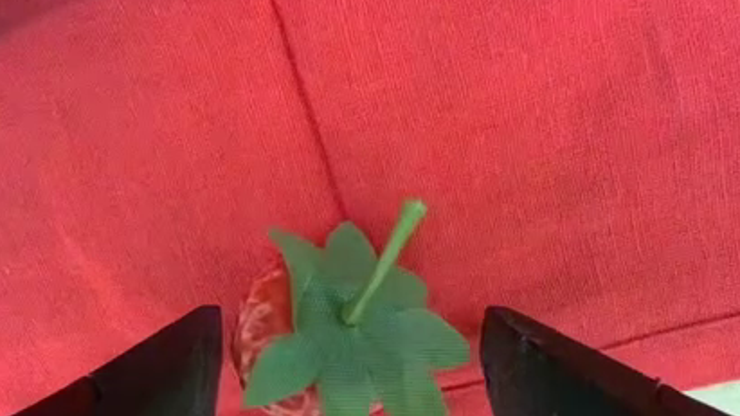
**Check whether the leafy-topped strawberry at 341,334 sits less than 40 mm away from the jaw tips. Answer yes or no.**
yes

